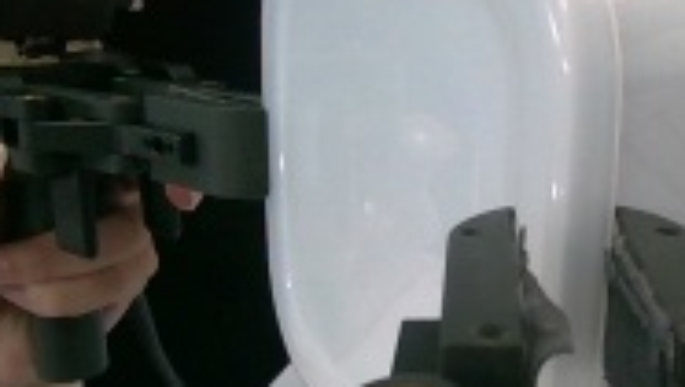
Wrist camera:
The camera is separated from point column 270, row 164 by 9 inches.
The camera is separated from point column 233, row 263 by 48 inches.
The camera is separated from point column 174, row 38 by 45 inches.
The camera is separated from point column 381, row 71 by 6 inches.
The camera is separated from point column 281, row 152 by 8 inches.
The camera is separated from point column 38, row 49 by 11 inches.
